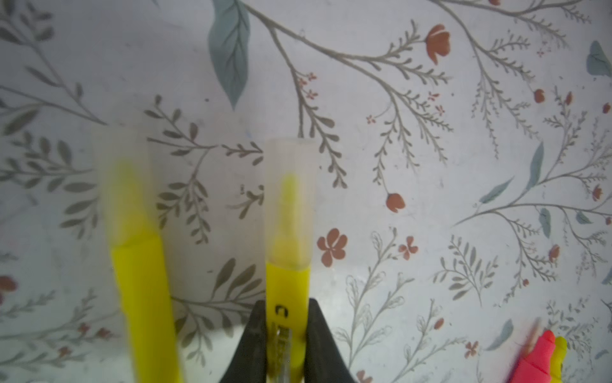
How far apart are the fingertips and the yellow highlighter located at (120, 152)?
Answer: Roughly 3.5 in
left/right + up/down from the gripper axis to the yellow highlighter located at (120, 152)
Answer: Left by 2.3 in and up by 2.5 in
